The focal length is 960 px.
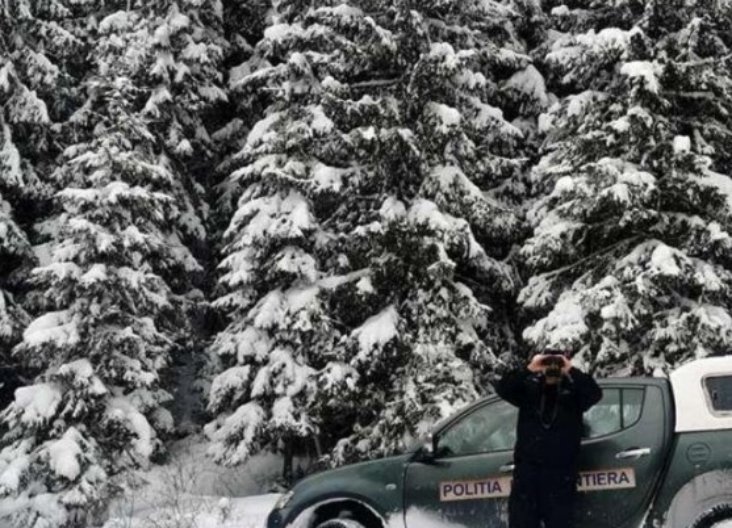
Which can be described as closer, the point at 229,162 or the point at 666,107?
the point at 666,107

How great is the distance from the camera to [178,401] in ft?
83.0

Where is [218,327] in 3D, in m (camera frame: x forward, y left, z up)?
(24.12, 3.66, -1.59)

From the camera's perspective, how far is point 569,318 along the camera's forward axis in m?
15.2

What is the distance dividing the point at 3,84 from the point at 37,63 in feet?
3.29

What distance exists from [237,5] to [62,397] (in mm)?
11420

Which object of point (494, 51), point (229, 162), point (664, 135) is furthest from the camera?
point (229, 162)

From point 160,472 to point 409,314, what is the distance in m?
8.26

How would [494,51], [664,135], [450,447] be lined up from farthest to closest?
[494,51], [664,135], [450,447]

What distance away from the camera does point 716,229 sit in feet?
48.1

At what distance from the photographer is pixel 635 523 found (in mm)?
7650

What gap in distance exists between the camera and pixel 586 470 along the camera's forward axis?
7.79 metres

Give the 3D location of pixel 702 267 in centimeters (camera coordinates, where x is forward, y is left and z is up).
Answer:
(1469, -521, -5)

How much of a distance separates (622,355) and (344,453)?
5.15 metres

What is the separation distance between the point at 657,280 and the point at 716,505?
7.63 m

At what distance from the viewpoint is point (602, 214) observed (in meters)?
15.6

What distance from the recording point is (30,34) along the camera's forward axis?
21387 millimetres

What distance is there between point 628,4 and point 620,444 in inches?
429

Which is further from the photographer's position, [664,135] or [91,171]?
[91,171]

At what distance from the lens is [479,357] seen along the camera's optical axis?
16.4 m

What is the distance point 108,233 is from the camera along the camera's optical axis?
17414 mm

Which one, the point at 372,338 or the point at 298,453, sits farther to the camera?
the point at 298,453

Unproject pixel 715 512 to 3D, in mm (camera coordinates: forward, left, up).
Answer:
(7404, -2728, -1944)
